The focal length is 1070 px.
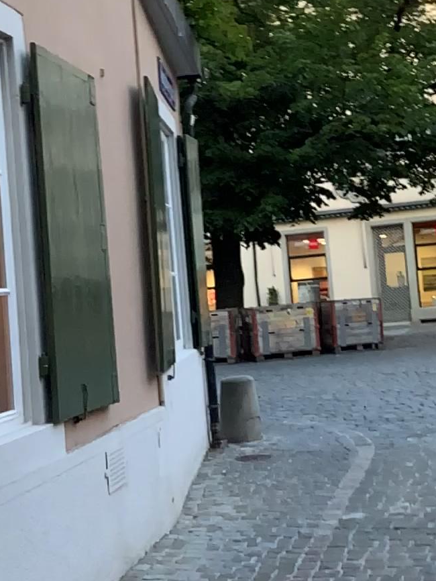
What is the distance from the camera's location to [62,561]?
423cm

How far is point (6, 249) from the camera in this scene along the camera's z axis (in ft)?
13.3

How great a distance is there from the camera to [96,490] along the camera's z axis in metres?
4.66

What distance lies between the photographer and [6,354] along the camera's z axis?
4.01 m

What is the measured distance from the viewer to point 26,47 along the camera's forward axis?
4.25m
